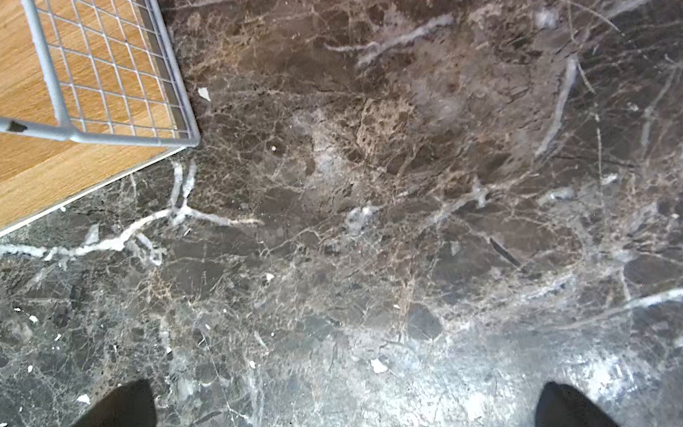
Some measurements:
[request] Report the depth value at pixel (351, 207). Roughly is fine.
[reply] Its depth is about 208 mm.
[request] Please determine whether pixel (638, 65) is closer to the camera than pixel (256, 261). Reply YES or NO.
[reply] YES
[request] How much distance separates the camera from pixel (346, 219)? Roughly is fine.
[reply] Roughly 210 mm.
